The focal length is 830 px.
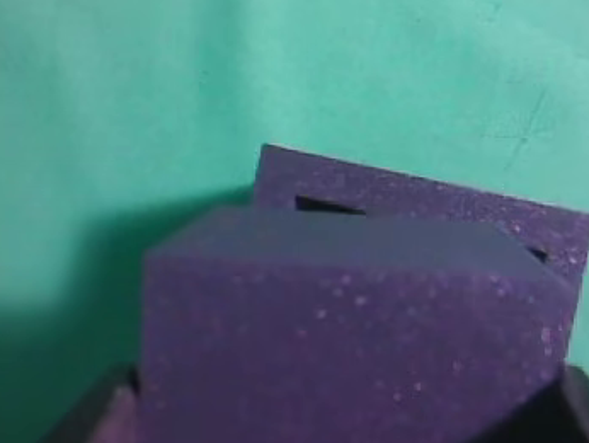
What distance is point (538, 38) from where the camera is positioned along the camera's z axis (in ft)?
0.92

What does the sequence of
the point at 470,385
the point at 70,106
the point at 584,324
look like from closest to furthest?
the point at 470,385
the point at 584,324
the point at 70,106

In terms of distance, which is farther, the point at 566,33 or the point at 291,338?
the point at 566,33

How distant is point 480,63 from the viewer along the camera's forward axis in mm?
283

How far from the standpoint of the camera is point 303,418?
0.12 metres

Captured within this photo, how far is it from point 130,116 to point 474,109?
122 millimetres

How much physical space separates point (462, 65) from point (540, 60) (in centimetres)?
2.7

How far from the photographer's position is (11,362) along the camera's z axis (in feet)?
1.00

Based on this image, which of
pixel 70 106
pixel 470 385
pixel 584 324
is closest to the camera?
pixel 470 385

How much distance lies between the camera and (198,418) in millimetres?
115

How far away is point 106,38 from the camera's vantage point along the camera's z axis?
307 millimetres

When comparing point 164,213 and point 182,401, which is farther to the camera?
point 164,213

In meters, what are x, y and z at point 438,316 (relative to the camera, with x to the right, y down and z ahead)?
(0.019, 0.013, 0.112)

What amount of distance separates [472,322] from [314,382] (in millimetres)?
23

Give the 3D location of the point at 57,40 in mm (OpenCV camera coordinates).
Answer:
(-87, -67, 311)

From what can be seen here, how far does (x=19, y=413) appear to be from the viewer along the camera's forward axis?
0.30m

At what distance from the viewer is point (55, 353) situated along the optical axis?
302mm

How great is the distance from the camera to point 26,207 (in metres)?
0.31

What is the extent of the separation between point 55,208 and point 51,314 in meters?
0.04

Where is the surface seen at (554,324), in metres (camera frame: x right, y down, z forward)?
(0.035, 0.014, 0.112)

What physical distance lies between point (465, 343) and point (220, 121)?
0.20 meters

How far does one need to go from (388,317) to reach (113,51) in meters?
0.22
